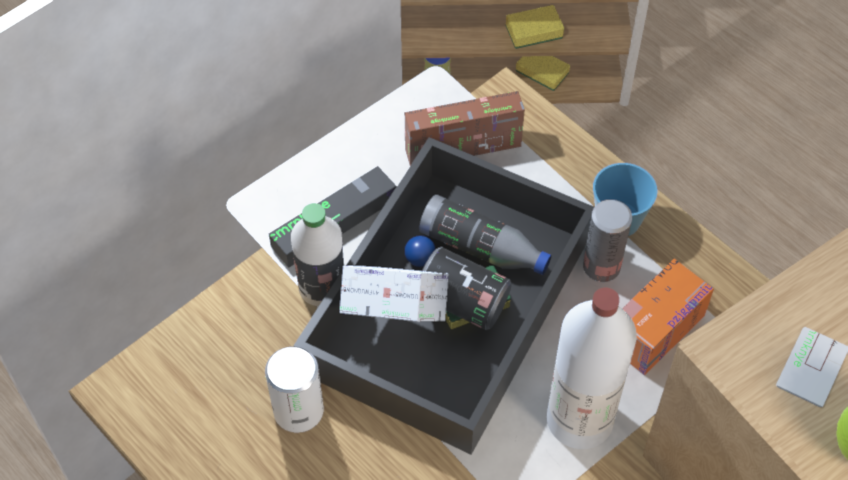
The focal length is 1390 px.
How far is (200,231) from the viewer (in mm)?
2327

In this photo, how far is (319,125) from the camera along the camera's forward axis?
7.806 feet

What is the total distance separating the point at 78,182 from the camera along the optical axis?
78.96 inches

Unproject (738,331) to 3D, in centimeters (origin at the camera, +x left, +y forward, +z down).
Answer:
(-35.3, 155.5, 10.3)

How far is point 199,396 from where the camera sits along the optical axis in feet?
6.04

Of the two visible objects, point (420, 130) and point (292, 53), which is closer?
point (420, 130)

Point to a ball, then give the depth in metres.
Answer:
[419,250], 1.913 metres

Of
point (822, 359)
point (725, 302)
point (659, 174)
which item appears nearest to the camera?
point (822, 359)

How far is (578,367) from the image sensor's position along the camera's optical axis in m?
1.62

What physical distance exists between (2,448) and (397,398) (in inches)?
50.81

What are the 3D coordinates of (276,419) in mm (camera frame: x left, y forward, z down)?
(192, 1806, 234)

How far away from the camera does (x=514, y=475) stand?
1.78 meters

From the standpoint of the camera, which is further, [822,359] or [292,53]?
[292,53]

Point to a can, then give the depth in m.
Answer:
(607,240), 1.841 m

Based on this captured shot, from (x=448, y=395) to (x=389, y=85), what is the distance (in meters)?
0.79

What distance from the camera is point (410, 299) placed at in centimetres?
175.3

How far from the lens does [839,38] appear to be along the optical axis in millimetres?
3332

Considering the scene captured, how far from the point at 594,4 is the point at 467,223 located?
1373 mm

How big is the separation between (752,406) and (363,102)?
112.1cm
